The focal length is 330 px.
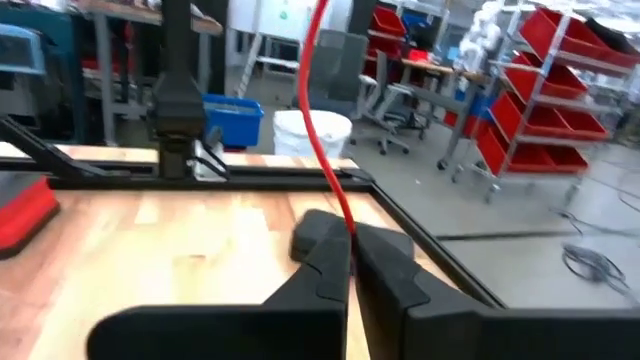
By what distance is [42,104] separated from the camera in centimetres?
202.9

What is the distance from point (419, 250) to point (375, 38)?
4.304 metres

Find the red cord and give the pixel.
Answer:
(319, 151)

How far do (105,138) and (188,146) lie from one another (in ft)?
7.012

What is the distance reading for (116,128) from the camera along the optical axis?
2.433m

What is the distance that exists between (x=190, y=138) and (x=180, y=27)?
16.1 cm

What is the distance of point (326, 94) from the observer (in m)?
3.040

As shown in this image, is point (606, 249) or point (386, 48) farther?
point (386, 48)

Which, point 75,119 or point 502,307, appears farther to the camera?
point 75,119

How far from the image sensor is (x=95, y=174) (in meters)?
0.486

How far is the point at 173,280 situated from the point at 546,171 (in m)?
3.342

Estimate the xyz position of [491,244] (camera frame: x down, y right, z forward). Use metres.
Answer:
(0.414, 1.123, 2.128)

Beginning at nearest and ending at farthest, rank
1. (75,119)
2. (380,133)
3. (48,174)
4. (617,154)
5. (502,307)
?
(502,307), (48,174), (75,119), (380,133), (617,154)

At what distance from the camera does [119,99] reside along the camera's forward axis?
2370 millimetres

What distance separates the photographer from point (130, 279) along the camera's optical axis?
34.3 centimetres

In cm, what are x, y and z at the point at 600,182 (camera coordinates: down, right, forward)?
(0.7, 343.9, 395.0)

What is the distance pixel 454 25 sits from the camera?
479.1 centimetres

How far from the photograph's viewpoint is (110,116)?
2155mm
